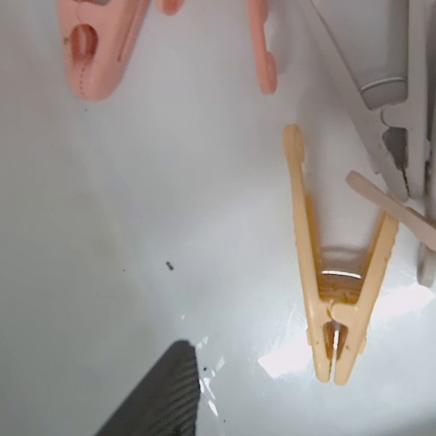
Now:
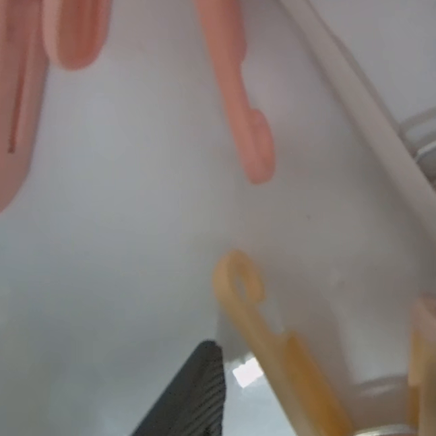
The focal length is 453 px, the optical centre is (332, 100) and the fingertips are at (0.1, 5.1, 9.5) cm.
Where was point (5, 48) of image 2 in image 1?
out of view
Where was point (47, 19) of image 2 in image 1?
out of view
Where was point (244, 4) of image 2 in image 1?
out of view
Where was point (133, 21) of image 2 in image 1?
out of view
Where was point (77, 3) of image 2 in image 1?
out of view
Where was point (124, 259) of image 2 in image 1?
[175, 140]
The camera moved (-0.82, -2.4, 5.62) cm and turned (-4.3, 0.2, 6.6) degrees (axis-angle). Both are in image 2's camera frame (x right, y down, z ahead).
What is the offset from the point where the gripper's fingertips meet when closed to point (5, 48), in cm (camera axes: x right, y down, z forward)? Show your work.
In image 1: out of view, so can't triangulate
Depth by eye ≈ 8.0 cm
Right of the camera = (x − centre x) × depth ÷ focal length = (5 − 332) × 8.0 ÷ 453 = -5.8 cm
Down from the camera = (y − centre y) × depth ÷ focal length = (48 − 100) × 8.0 ÷ 453 = -0.9 cm
From the fingertips = (right, down, depth) − fingertips = (-5.8, -0.9, 8.0) − (0.1, 5.1, 9.5) = (-5.9, -6.0, -1.5) cm
Is that point where the fingertips would close? no
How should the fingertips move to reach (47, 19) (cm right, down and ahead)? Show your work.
In image 1: out of view, so can't triangulate
Depth by eye ≈ 7.9 cm
Right of the camera = (x − centre x) × depth ÷ focal length = (47 − 332) × 7.9 ÷ 453 = -5.0 cm
Down from the camera = (y − centre y) × depth ÷ focal length = (19 − 100) × 7.9 ÷ 453 = -1.4 cm
From the fingertips = (right, down, depth) − fingertips = (-5.0, -1.4, 7.9) − (0.1, 5.1, 9.5) = (-5.1, -6.5, -1.6) cm
Is that point where the fingertips would close? no
